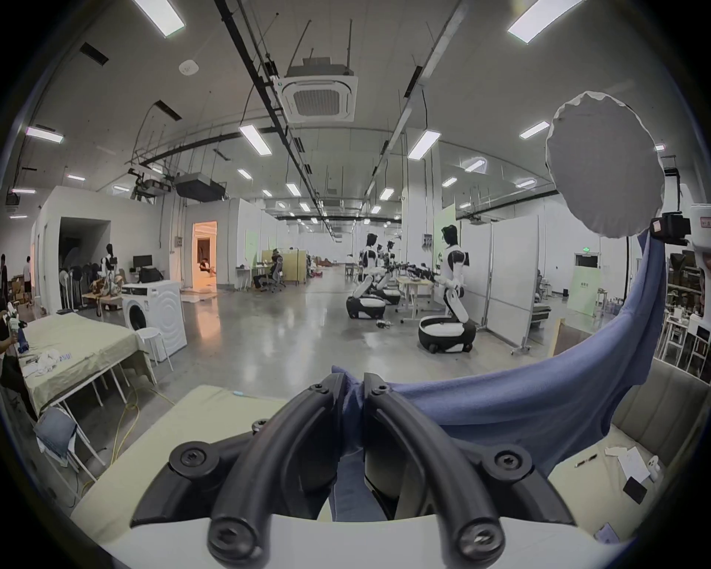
Do you think the point at (x=384, y=195) or the point at (x=190, y=301) is closer to the camera?
Answer: The point at (x=190, y=301).
Which is more close to camera, the point at (x=533, y=328) or the point at (x=199, y=301)?
Answer: The point at (x=533, y=328).
Camera distance of the point at (x=236, y=410)?
Answer: ~0.71 metres.
